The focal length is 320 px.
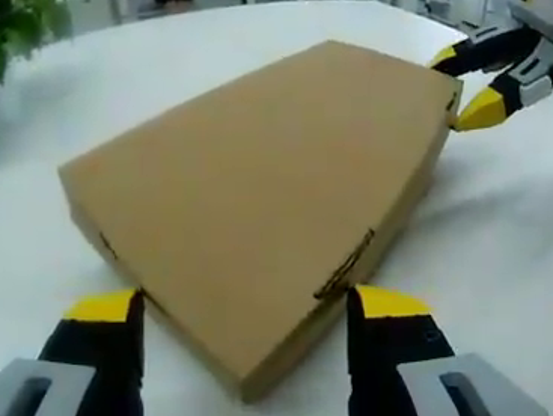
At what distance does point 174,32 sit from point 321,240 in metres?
0.731

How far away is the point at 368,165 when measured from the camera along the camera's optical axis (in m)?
0.155

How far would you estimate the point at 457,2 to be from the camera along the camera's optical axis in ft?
11.206

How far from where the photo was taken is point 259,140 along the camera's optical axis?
16.5 centimetres

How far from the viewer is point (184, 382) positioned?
0.538ft

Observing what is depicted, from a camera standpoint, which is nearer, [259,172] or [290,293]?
[290,293]

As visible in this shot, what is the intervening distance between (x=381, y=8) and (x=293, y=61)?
91.6cm

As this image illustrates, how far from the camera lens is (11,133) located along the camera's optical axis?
0.345 m

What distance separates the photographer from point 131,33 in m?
0.677

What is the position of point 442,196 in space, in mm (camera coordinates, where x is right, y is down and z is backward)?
(156, -5, -271)

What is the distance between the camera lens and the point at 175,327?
0.348ft

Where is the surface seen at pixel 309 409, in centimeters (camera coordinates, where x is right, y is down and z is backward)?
(2.1, 11.6, -15.5)

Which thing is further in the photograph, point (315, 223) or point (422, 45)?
point (422, 45)

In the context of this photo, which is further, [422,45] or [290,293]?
[422,45]

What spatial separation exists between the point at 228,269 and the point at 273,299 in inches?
0.78

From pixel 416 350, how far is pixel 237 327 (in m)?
0.055

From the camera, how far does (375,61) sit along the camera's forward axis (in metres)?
0.258

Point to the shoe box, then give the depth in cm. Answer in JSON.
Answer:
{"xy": [265, 187], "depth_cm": 14.1}
